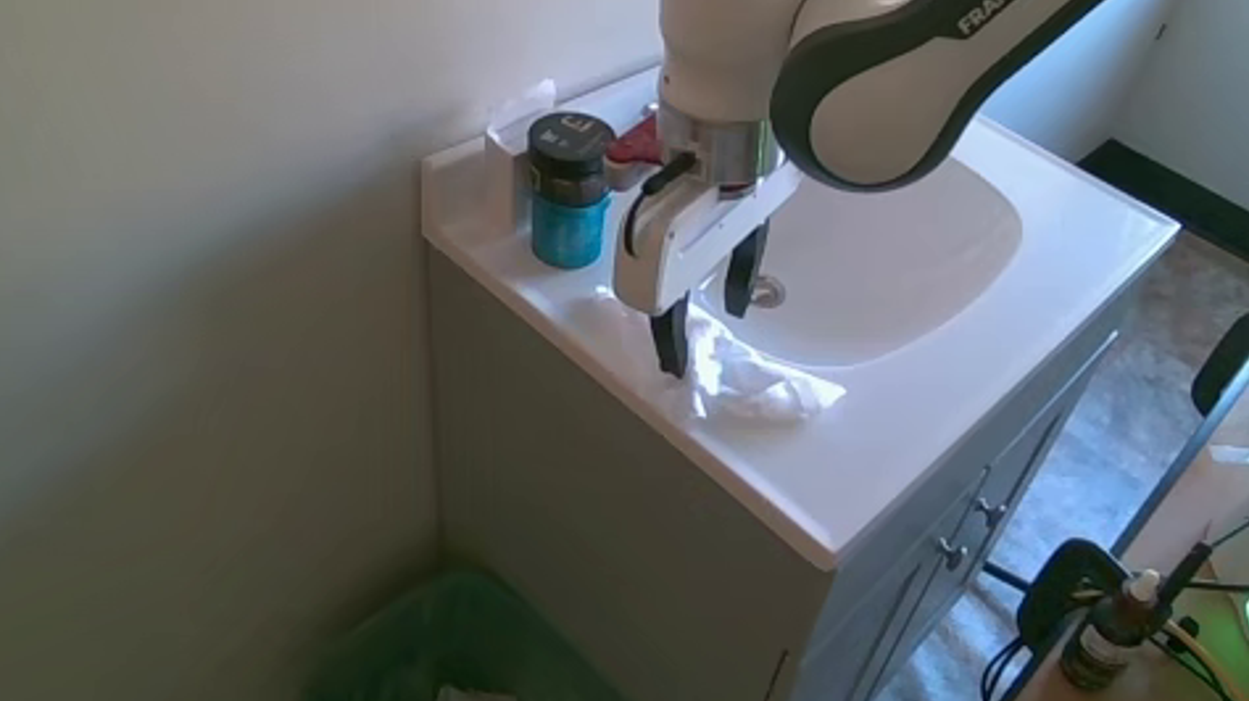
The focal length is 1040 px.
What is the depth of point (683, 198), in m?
0.67
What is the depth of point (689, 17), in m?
0.61
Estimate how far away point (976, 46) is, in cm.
51.7
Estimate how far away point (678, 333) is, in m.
0.75
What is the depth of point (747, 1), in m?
0.60
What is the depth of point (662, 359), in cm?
78.7
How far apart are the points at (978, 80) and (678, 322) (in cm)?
29.2
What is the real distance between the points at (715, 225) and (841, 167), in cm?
16.9
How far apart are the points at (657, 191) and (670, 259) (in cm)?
4.9
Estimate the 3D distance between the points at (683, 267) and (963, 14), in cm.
25.9
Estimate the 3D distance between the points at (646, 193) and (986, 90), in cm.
21.4
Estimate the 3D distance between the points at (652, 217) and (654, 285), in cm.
4.6
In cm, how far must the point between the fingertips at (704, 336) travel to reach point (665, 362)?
4.9
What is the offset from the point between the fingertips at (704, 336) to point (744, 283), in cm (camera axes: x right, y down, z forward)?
3.1, -4.1, 0.1
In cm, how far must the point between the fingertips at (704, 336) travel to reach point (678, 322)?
8.3
